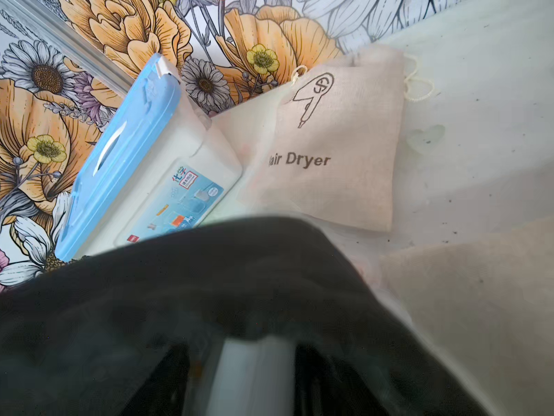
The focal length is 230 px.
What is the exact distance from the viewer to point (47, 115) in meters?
0.447

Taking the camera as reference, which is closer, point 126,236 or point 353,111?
point 353,111

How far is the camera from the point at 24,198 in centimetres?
41.2

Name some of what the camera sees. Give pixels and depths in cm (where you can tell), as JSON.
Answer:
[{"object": "blue-lidded plastic box", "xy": [140, 155], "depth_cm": 28.9}, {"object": "white hair dryer", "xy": [248, 378]}]

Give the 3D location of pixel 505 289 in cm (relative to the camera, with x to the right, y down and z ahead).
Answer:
(11.6, 3.9, 13.3)

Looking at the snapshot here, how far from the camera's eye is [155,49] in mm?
479

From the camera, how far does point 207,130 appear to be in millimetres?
363

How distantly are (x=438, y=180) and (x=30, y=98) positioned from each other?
27.77 inches

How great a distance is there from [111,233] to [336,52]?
0.468 metres

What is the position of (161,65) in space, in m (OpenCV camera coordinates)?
(-0.177, -0.202, 0.343)

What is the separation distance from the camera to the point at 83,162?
0.495 metres

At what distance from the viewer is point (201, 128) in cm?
33.8

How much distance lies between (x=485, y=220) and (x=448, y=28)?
0.743 feet

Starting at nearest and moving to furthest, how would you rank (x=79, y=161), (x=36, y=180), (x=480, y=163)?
1. (x=480, y=163)
2. (x=36, y=180)
3. (x=79, y=161)

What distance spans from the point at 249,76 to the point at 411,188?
1.274 ft

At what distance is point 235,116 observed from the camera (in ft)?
1.682

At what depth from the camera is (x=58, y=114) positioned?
46.2 cm

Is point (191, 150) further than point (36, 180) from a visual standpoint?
No
